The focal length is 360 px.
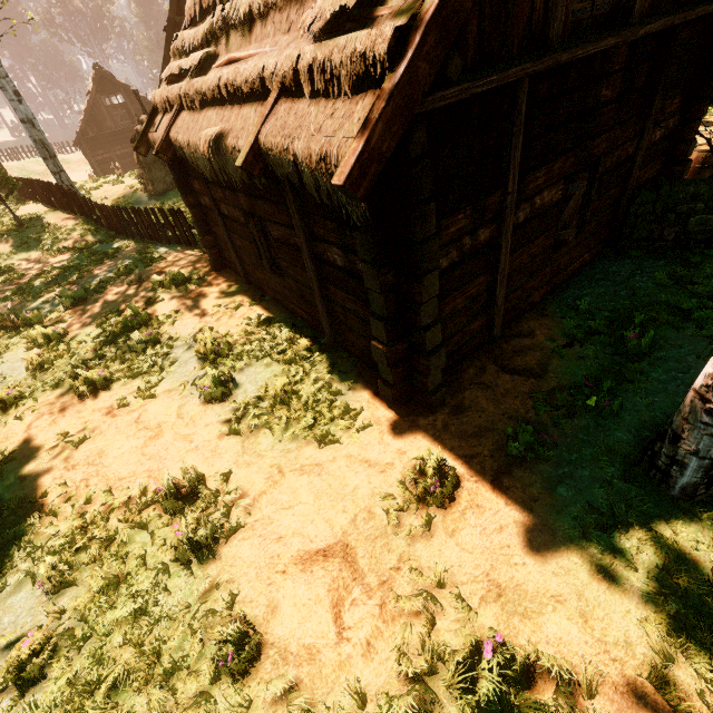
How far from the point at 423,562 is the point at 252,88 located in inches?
249

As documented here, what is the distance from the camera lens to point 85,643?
12.1 feet

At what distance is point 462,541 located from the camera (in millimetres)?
3814

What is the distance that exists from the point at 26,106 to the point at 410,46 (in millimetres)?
21098

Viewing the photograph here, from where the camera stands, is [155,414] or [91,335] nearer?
[155,414]

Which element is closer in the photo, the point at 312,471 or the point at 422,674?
the point at 422,674

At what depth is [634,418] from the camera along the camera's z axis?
4.56m

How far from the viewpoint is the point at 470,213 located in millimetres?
4312

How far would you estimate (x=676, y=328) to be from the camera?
5586 millimetres

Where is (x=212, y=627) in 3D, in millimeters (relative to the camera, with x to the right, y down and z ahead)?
(-1463, 2751, 3615)

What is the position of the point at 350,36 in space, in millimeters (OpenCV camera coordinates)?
(-54, -2825, 3145)

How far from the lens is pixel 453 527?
3.94 meters

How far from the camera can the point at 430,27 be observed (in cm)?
276

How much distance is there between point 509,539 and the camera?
148 inches

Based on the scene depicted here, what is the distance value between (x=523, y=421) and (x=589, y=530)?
1.47m

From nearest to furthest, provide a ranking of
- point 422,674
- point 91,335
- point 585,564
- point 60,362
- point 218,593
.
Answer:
1. point 422,674
2. point 585,564
3. point 218,593
4. point 60,362
5. point 91,335

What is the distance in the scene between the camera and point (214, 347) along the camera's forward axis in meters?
7.03

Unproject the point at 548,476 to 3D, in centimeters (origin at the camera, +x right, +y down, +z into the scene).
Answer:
(226, 141, 419)

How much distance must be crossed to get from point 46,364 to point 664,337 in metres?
11.9

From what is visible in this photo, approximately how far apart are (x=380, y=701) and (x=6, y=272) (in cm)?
1864

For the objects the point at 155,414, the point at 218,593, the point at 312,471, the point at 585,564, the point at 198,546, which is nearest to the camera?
the point at 585,564

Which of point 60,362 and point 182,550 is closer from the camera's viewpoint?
point 182,550

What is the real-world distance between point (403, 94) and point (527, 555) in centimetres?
441
